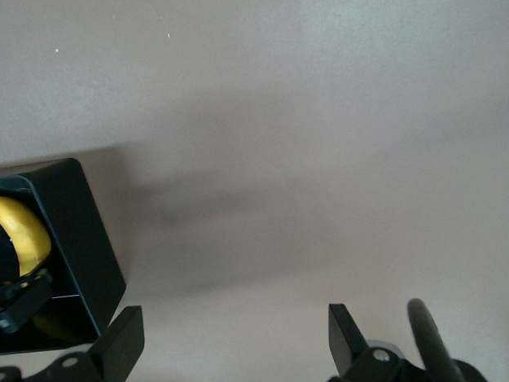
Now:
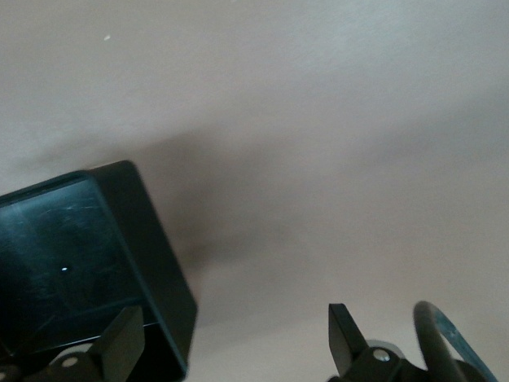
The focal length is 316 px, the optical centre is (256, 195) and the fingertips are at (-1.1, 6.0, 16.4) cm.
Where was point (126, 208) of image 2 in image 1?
[62, 203]
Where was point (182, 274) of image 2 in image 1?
[115, 258]
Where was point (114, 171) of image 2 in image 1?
[55, 171]
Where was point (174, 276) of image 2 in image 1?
[107, 261]
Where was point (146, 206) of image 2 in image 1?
[84, 199]
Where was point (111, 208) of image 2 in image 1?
[45, 207]
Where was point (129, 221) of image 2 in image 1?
[63, 215]
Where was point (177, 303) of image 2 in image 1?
[105, 282]
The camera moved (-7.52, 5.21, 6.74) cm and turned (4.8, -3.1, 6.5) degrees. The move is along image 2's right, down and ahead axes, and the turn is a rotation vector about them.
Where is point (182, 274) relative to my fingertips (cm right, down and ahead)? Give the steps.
Match in image 1: (115, 258)
Lens distortion: small
Corrected for the turn = (115, 258) rotated by (-4.8, 3.1, -6.5) degrees = (142, 299)
Disparity in x = 142 - 182 = -40 px
Pixels from centre = 142 - 256 = -114 px
Depth = (focal length × move right - pixels from centre × move ahead) / disparity = (316 × (-7.52) - (-114) × 6.74) / (-40) = (-2376.32 - (-768.36)) / (-40) = -1607.96 / (-40) = 40.2 cm
Right of the camera ≈ -9.5 cm
Down from the camera ≈ 10.2 cm
From the fingertips = (right, down, depth) - fingertips = (-9.5, 10.2, 40.2) - (-1.1, 6.0, 16.4) = (-8.4, 4.2, 23.8) cm
Between the fingers? no
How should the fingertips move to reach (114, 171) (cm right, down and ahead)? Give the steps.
Match in image 1: (55, 171)
Lens distortion: small
Corrected for the turn = (55, 171) rotated by (-4.8, 3.1, -6.5) degrees = (78, 219)
Disparity in y = 219 - 171 = 48 px
Pixels from centre = 219 - 195 = 24 px
Depth = (focal length × move down - pixels from centre × move ahead) / disparity = (316 × 5.21 - 24 × 6.74) / 48 = (1646.36 - 161.76) / 48 = 1484.6 / 48 = 30.9 cm
Right of the camera ≈ -14.1 cm
Down from the camera ≈ -2.3 cm
From the fingertips = (right, down, depth) - fingertips = (-14.1, -2.3, 30.9) - (-1.1, 6.0, 16.4) = (-13.0, -8.3, 14.5) cm
Between the fingers? no
